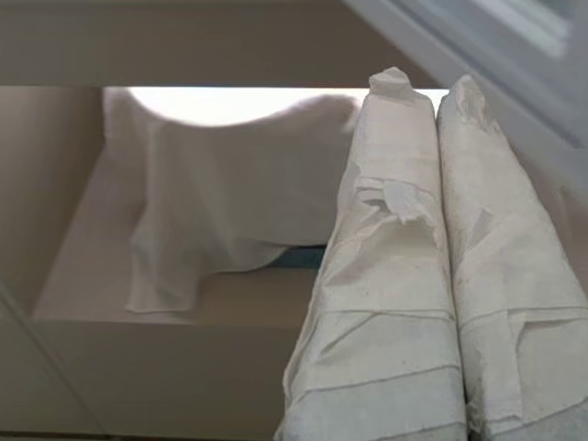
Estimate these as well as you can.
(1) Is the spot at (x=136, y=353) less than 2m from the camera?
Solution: Yes
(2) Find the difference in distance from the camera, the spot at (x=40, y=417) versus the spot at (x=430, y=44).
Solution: 0.837m
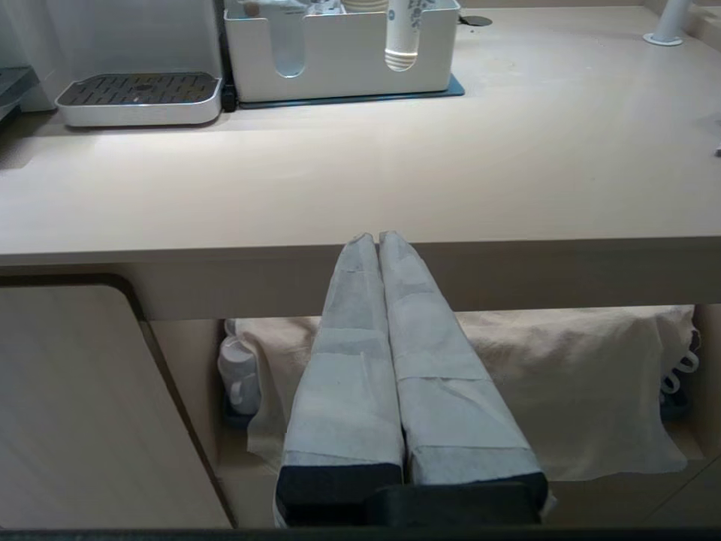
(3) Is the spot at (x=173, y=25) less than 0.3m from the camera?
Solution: No
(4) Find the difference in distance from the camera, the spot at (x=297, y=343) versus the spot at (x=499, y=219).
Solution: 0.284m
